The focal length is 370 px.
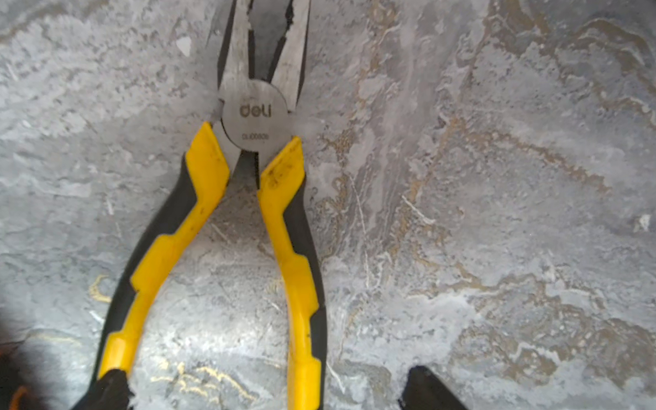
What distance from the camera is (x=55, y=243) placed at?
0.12 metres

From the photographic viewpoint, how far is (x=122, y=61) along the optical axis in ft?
0.39

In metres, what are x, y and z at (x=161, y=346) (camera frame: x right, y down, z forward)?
(-0.065, 0.051, 0.138)

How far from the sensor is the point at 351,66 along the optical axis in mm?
140

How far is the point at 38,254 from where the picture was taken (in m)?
0.12

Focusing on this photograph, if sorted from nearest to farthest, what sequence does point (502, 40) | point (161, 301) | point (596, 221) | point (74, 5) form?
point (74, 5)
point (161, 301)
point (502, 40)
point (596, 221)

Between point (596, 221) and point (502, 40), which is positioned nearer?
point (502, 40)

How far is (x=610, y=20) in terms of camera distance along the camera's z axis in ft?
0.54

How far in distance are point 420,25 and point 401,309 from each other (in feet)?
0.35

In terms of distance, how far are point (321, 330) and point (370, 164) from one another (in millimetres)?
61

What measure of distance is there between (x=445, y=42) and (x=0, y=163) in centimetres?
16.8

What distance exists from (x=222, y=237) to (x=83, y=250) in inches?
1.99

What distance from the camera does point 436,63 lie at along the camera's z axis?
0.15 meters

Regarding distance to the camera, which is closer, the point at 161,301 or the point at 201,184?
the point at 201,184

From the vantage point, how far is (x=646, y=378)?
8.09 inches

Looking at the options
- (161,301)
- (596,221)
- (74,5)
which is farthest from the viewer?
(596,221)

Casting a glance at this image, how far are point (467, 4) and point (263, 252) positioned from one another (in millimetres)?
119

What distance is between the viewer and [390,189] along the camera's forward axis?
6.03 inches

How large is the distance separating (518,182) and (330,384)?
0.364 ft

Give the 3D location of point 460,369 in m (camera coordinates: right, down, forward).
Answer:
(0.055, 0.066, 0.176)

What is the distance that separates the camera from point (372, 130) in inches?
5.79

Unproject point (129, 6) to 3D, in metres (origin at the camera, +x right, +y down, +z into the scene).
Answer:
(-0.068, -0.063, 0.115)

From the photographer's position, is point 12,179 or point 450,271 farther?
point 450,271
